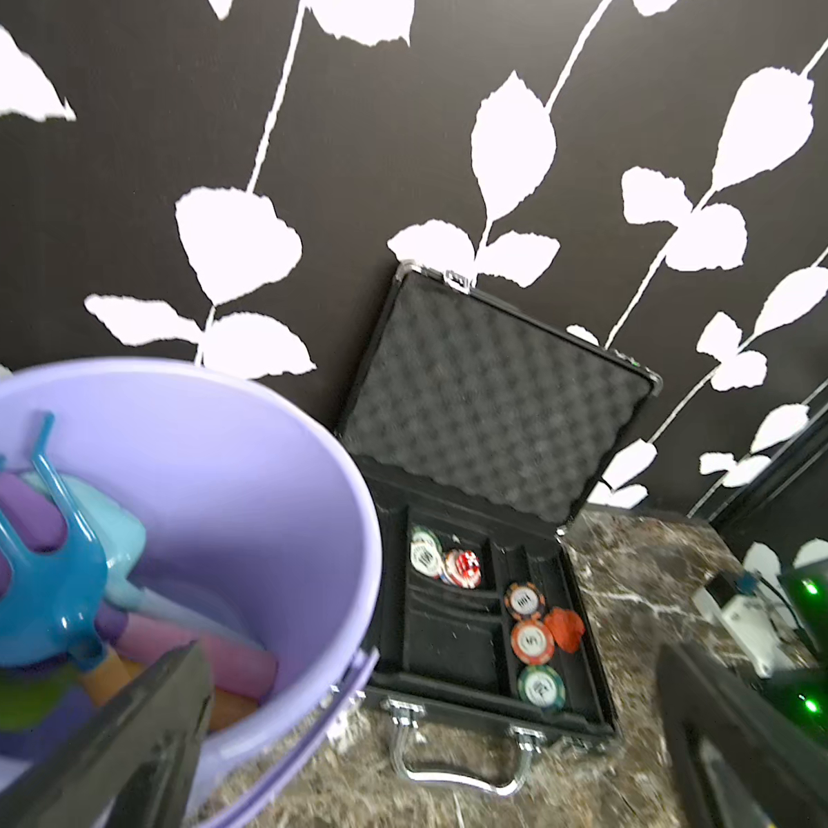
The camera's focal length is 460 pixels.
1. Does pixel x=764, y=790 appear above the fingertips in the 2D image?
no
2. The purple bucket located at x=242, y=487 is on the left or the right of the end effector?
left
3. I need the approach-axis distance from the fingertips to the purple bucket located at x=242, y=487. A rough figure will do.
19 cm
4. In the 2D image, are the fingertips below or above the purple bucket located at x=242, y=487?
below
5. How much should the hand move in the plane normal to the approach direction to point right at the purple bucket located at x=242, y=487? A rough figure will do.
left: 13 cm / down: 10 cm
